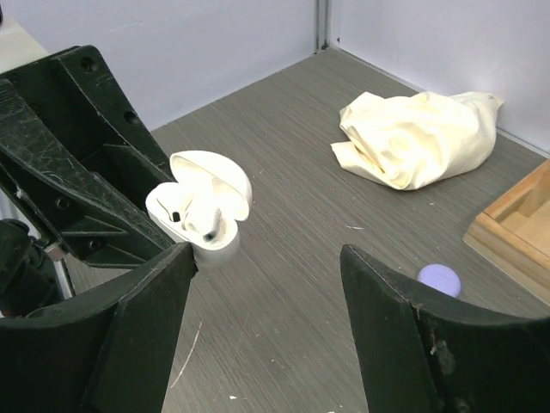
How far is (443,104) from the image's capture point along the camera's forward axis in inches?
20.35

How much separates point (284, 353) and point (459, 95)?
1.753ft

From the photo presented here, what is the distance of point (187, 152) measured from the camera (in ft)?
0.51

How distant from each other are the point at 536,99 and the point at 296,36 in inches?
20.28

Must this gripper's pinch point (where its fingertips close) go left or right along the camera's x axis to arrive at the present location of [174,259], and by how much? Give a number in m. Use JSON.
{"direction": "left", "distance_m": 0.034}

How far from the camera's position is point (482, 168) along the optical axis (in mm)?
530

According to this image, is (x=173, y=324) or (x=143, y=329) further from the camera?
(x=173, y=324)

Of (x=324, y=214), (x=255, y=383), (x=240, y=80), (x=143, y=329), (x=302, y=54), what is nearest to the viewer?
(x=143, y=329)

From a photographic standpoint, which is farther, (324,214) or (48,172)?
(324,214)

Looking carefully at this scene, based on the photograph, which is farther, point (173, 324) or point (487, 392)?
point (173, 324)

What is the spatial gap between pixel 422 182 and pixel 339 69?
0.38 meters

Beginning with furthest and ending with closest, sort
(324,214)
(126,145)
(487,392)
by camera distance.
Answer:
1. (324,214)
2. (126,145)
3. (487,392)

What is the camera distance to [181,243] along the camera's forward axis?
0.478ft

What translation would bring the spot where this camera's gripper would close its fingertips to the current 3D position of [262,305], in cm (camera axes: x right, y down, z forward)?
(-0.8, 10.2, 27.8)

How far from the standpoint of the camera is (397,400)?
86mm

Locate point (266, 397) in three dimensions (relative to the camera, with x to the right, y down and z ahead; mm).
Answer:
(-4, 202, 361)

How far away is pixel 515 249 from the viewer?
0.39 metres

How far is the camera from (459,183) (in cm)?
51.5

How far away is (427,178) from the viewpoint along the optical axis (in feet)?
1.63

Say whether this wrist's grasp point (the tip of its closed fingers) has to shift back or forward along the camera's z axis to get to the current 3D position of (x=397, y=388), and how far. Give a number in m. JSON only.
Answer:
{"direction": "back", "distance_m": 0.064}

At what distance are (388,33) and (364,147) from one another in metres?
0.32

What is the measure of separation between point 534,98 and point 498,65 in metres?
0.08

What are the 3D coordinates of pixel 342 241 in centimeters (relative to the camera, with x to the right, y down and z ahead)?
(10.1, 4.3, 47.4)

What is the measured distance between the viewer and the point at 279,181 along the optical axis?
0.56 m

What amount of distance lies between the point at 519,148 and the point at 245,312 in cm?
51.2

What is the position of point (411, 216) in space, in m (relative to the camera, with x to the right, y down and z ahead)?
(0.204, 0.009, 0.488)

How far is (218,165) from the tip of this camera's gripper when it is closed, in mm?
43
